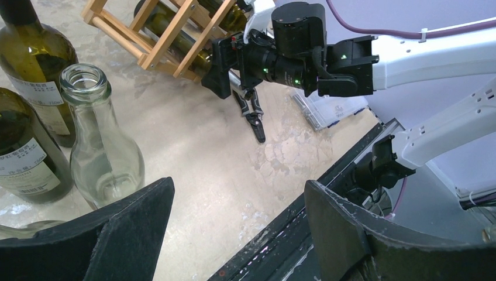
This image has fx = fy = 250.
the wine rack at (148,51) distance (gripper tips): 0.313 m
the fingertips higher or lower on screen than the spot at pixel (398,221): higher
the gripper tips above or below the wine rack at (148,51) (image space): below
